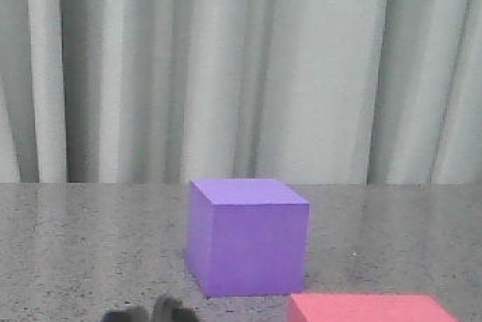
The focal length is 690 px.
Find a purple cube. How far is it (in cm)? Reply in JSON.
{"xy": [248, 232], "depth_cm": 41.2}
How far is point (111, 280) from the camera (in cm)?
44.1
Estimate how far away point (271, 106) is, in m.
0.701
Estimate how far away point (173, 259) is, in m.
0.481
